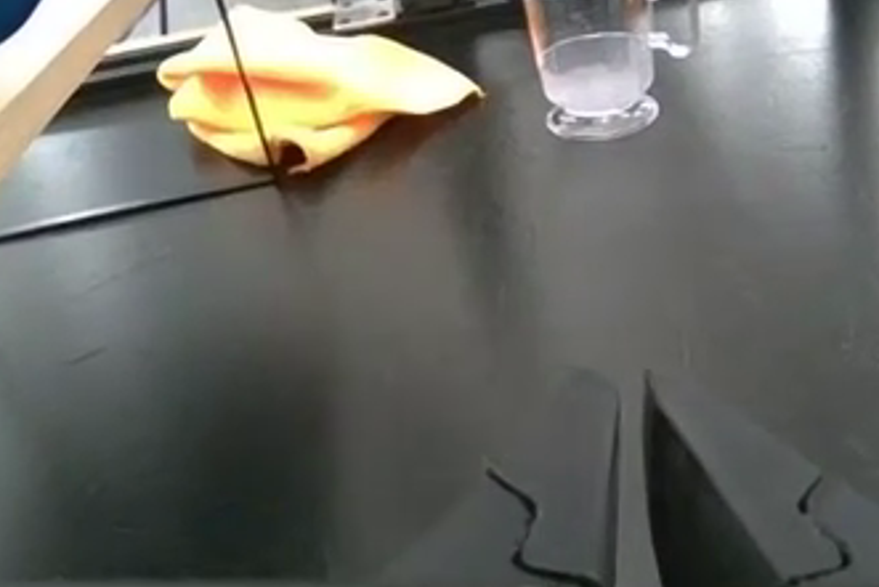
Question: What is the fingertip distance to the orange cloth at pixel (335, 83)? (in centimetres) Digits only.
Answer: 44.8

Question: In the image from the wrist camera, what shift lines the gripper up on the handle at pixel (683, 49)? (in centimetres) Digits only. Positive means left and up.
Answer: (-6.2, +0.3)

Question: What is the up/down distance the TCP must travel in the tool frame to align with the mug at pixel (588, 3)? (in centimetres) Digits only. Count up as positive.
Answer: +2.8

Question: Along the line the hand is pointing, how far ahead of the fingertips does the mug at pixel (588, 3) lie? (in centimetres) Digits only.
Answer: 37.6

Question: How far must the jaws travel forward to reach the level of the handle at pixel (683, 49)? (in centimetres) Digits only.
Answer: 39.4

